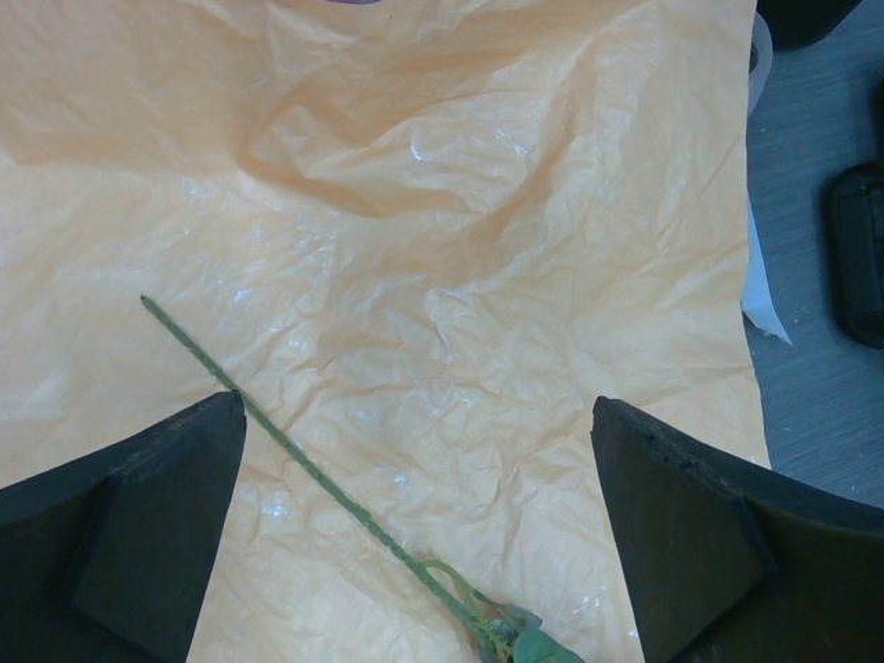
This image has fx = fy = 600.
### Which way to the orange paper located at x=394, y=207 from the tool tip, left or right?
Left.

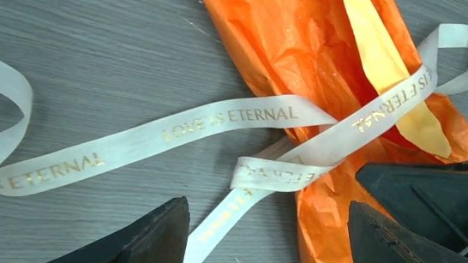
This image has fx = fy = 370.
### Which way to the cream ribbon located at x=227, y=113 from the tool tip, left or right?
Left.

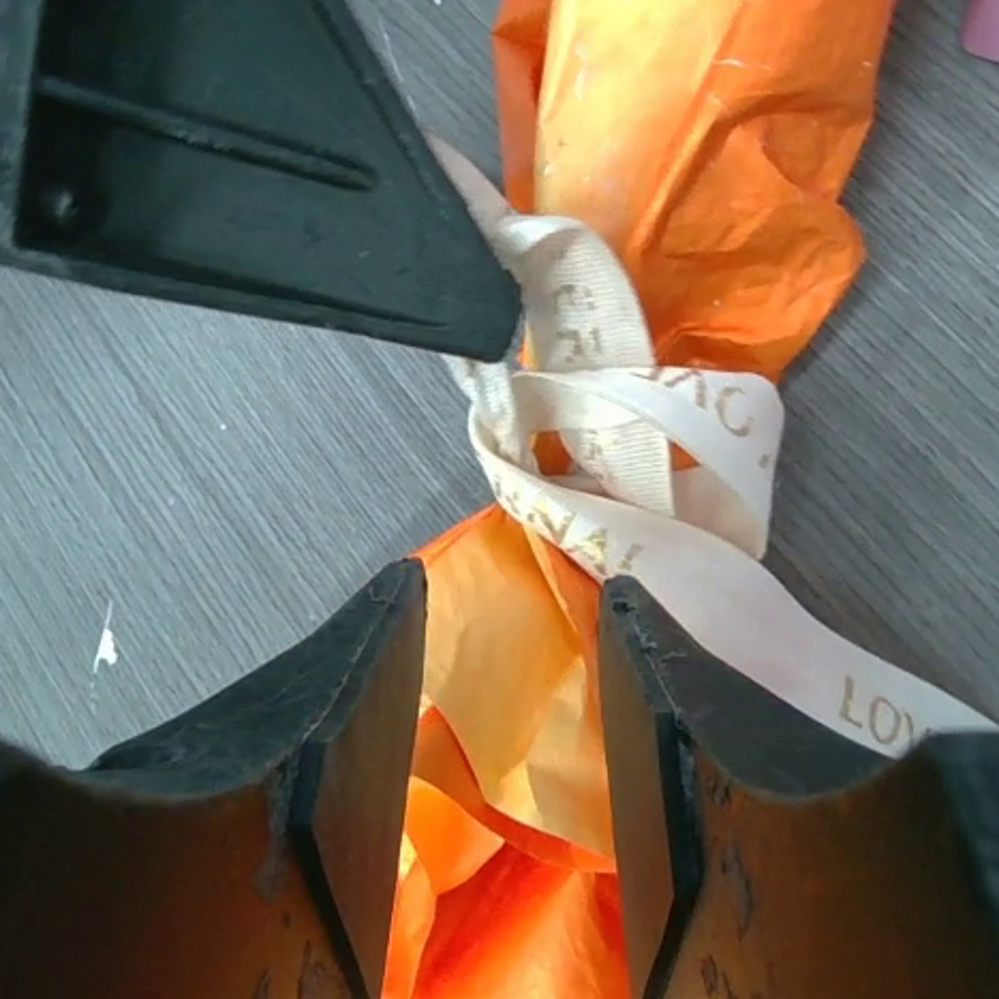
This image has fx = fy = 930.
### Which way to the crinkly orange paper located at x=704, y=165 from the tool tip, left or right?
Right.

